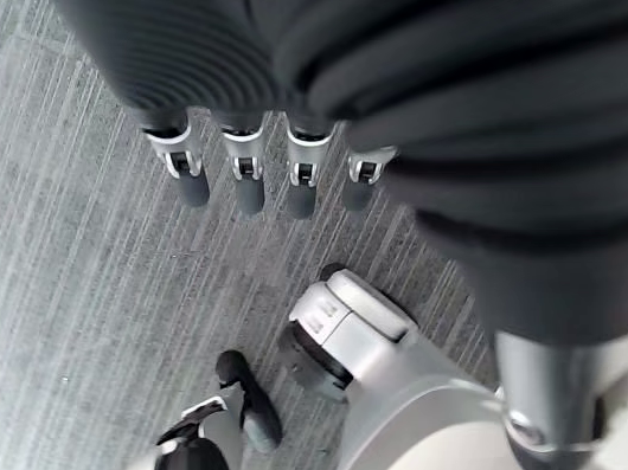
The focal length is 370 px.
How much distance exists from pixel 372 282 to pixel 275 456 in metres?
0.35

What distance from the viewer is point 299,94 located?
2.75 inches

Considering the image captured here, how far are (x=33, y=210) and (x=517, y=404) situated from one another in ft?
2.69

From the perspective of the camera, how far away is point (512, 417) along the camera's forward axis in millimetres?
92

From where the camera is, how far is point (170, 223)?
65.3 cm

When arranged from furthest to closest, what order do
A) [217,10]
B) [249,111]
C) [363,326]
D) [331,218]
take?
[331,218]
[363,326]
[249,111]
[217,10]

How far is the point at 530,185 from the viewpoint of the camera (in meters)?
0.05

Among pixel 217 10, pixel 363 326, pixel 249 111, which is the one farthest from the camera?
pixel 363 326

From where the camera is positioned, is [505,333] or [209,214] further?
[209,214]

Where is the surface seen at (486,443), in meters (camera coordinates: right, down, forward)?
(0.060, 0.073, 0.123)

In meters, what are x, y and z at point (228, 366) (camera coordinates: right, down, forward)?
(-0.147, 0.226, 0.614)

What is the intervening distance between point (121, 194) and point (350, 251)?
41.4cm

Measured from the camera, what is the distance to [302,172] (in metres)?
0.18

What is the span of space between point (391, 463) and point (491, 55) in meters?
0.15

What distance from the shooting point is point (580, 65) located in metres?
0.04

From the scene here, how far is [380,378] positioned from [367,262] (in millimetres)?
362

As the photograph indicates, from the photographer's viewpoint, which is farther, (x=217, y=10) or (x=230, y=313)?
(x=230, y=313)

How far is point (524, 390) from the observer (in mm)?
81

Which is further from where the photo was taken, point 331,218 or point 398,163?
point 331,218

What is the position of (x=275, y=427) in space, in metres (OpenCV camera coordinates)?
(-0.066, 0.335, 0.613)

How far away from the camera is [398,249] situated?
0.60 m

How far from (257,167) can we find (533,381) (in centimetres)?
14.0

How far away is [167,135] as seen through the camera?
133 millimetres
